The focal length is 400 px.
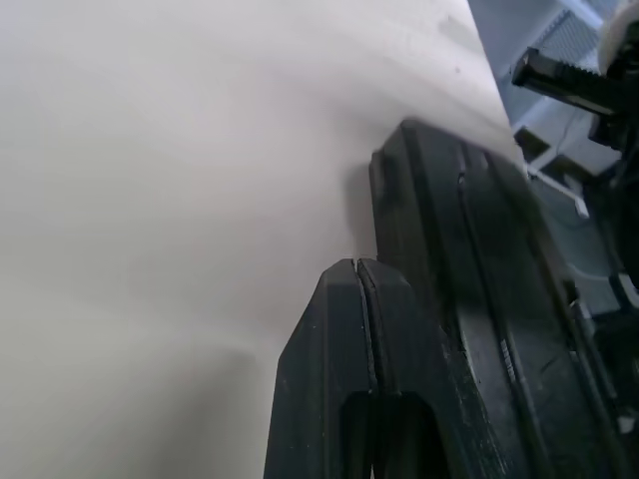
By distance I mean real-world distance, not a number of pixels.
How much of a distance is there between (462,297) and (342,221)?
5.6 centimetres

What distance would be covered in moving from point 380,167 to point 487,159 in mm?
57

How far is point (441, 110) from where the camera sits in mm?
264

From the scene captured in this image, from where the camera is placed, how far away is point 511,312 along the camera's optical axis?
137 millimetres

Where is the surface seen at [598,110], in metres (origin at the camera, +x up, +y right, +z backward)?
(0.059, 0.126, -0.174)

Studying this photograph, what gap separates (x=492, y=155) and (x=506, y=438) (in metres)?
0.136

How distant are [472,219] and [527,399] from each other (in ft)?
0.227

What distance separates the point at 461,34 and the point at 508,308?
1.109ft

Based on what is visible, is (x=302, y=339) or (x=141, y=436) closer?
(x=302, y=339)

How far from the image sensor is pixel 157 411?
0.303ft

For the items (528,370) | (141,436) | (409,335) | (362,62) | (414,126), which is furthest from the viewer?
(362,62)

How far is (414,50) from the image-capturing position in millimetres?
300

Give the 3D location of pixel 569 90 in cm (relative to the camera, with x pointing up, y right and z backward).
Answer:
(6.6, 10.8, -16.8)

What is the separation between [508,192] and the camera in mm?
184

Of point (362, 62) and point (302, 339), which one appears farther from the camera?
point (362, 62)

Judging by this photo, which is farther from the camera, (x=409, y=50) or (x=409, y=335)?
(x=409, y=50)

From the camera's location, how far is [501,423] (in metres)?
0.112

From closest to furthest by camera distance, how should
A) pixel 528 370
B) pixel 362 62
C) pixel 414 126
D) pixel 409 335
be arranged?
pixel 409 335 < pixel 528 370 < pixel 414 126 < pixel 362 62

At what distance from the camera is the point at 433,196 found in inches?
6.13

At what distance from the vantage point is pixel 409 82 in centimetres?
26.3

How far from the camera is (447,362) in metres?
0.062

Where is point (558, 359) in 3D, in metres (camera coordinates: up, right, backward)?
(-0.040, 0.082, -0.134)
